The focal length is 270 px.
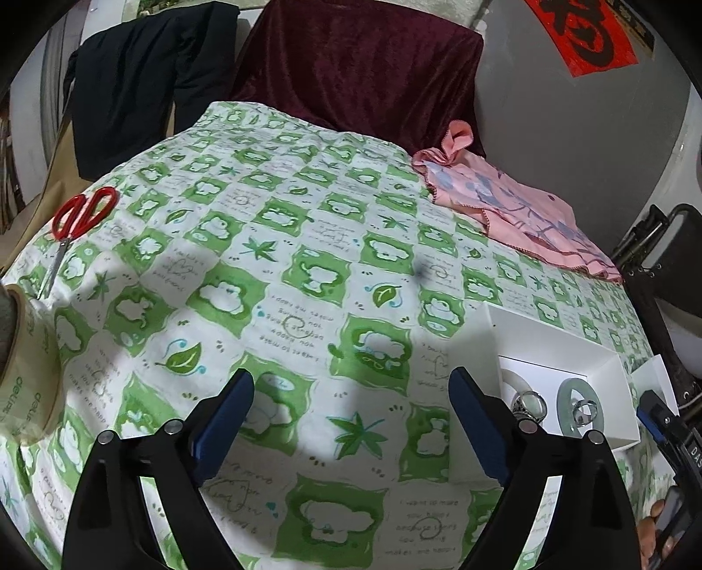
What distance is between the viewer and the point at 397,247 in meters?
0.227

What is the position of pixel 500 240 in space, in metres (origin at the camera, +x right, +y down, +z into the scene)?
(0.182, -0.071, 0.292)

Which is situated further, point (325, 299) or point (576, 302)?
point (576, 302)

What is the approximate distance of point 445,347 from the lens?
0.171 metres

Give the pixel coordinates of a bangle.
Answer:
[580,409]

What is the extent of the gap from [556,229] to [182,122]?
2.686 ft

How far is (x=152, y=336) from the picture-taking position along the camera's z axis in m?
0.119

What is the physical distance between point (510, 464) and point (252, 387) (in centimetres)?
10.4

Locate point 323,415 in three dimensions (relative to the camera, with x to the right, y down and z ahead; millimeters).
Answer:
(-14, 57, 123)

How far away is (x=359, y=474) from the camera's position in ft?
0.354

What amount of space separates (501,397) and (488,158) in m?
0.701

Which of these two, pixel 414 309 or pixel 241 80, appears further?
pixel 241 80

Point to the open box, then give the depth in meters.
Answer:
[566,351], 0.162 meters

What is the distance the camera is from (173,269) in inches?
6.05

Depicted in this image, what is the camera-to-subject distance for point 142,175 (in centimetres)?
21.6

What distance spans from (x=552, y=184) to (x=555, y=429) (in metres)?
0.730

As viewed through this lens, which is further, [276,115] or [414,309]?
[276,115]

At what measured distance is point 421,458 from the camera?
120 mm

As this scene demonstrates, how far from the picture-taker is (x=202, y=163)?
25.5cm
